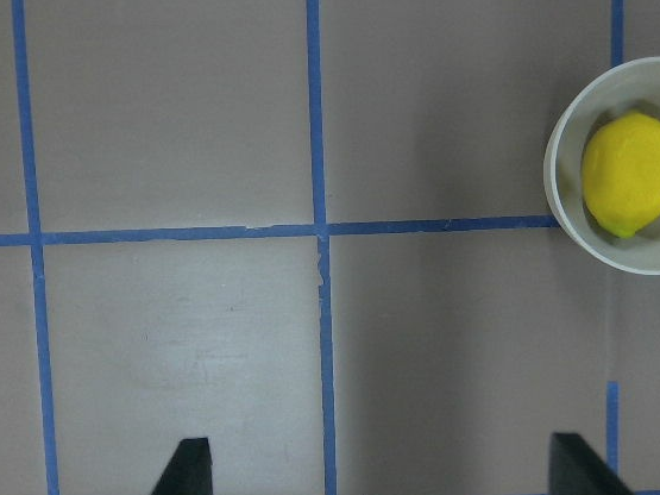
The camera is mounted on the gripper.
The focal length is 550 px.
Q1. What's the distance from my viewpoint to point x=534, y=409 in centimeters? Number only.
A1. 46.5

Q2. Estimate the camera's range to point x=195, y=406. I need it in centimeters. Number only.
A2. 47.2

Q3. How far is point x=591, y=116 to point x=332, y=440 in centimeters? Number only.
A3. 34.3

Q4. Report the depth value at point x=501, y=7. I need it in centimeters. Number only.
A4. 44.1

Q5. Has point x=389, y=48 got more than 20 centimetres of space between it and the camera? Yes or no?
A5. yes

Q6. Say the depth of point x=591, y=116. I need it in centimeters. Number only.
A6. 44.1

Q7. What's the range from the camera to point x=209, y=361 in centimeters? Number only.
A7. 46.9

